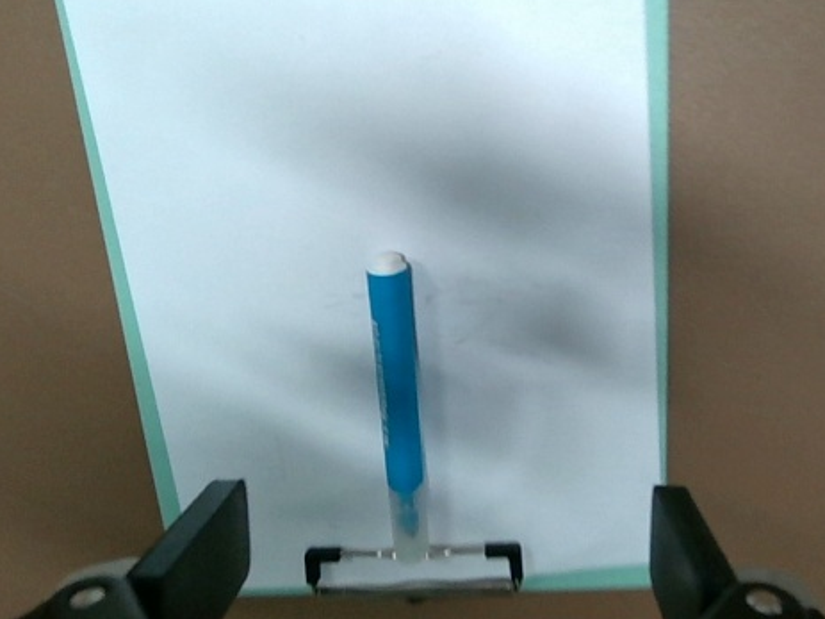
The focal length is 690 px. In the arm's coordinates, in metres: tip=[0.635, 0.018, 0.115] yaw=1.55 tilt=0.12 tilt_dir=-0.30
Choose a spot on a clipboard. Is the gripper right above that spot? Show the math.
Clipboard: pixel (357, 41)
Going straight down, the gripper lands at: (481, 333)
Offset right in the image ≈ -0.043 m
Offset up in the image ≈ 0.113 m
Image right, in the arm's axes = (cos(yaw), sin(yaw)) = (cos(1.55), sin(1.55)) = (0.021, 1.000)
Image up, in the arm's axes = (-sin(yaw), cos(yaw)) = (-1.000, 0.021)
Move = offset right × image right + offset up × image up = -0.043 × (0.021, 1.000) + 0.113 × (-1.000, 0.021) = (-0.114, -0.041) m
Goal = tip + move = (0.635, 0.018) + (-0.114, -0.041) = (0.521, -0.023) m
Length of the move = √((-0.114)² + (-0.041)²) = 0.121 m
Lined up (within 0.02 m)? 0.121 ≥ 0.02, so no
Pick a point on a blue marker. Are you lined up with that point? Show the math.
Blue marker: pixel (387, 275)
Going straight down, the gripper lands at: (481, 333)
Offset right in the image ≈ -0.035 m
Offset up in the image ≈ 0.027 m
Image right, in the arm's axes = (cos(yaw), sin(yaw)) = (cos(1.55), sin(1.55)) = (0.021, 1.000)
Image up, in the arm's axes = (-sin(yaw), cos(yaw)) = (-1.000, 0.021)
Move = offset right × image right + offset up × image up = -0.035 × (0.021, 1.000) + 0.027 × (-1.000, 0.021) = (-0.028, -0.034) m
Goal = tip + move = (0.635, 0.018) + (-0.028, -0.034) = (0.607, -0.016) m
Length of the move = √((-0.028)² + (-0.034)²) = 0.044 m
Lined up (within 0.02 m)? 0.044 ≥ 0.02, so no
